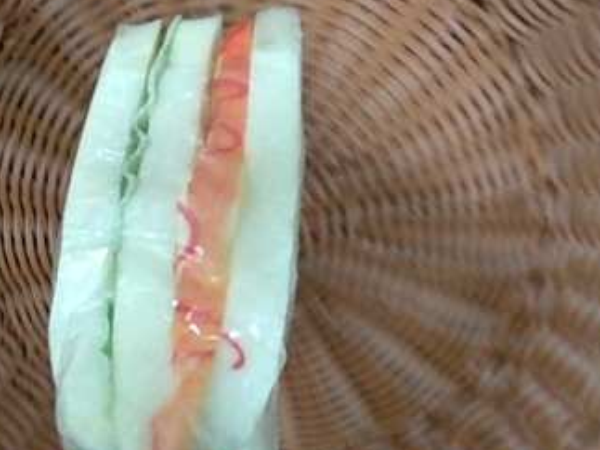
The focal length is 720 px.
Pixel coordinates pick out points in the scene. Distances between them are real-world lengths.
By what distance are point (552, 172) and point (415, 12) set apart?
0.07 metres

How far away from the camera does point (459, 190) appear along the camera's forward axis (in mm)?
263

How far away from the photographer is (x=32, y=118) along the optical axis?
0.26 meters

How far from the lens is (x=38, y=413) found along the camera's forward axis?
0.930 feet

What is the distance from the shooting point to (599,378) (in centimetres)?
24.9

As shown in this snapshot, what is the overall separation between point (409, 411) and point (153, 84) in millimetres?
182

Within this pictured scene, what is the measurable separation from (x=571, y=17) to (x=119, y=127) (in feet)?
0.47

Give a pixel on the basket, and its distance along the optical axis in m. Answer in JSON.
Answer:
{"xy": [491, 172], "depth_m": 0.261}

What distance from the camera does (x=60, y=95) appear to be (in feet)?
0.84

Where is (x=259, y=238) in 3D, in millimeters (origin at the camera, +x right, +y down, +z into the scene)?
(-9, 3, 146)

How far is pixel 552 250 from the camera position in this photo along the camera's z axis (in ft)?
0.87

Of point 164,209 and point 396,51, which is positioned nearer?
point 164,209

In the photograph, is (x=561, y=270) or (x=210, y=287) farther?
(x=561, y=270)

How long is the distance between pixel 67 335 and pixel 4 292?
0.539ft

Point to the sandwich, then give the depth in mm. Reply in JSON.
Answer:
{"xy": [175, 304], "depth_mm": 138}

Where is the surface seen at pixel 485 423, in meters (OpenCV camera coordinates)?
(0.068, 0.074, 0.278)

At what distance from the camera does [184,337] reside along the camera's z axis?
135 millimetres

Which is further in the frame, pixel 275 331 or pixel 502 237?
pixel 502 237

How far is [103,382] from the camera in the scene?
13.1cm
